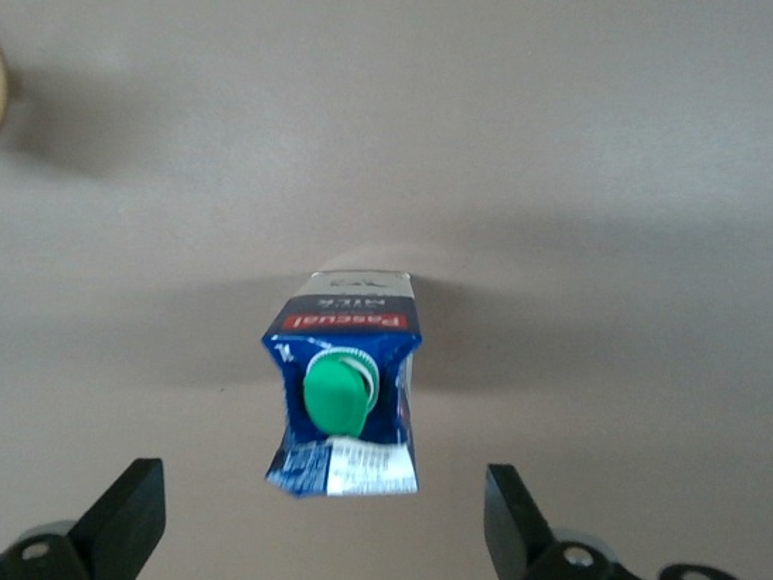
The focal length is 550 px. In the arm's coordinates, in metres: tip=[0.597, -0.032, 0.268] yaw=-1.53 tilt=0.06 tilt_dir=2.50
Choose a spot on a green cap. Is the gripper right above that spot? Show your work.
Green cap: pixel (342, 383)
Where the gripper would land: (341, 415)
Gap right in the picture ≈ 0.002 m
Gap up in the picture ≈ 0.014 m
Picture right, in the arm's axes = (cos(yaw), sin(yaw)) = (cos(-1.53), sin(-1.53)) = (0.041, -0.999)
Picture up, in the arm's axes = (-sin(yaw), cos(yaw)) = (0.999, 0.041)
Move = gap right × picture right + gap up × picture up = 0.002 × (0.041, -0.999) + 0.014 × (0.999, 0.041) = (0.014, -0.001) m
Target = tip + move = (0.597, -0.032) + (0.014, -0.001) = (0.611, -0.033) m
Length of the move = √(0.014² + (-0.001)²) = 0.014 m
Lined up (within 0.02 m)? 0.014 < 0.02, so yes
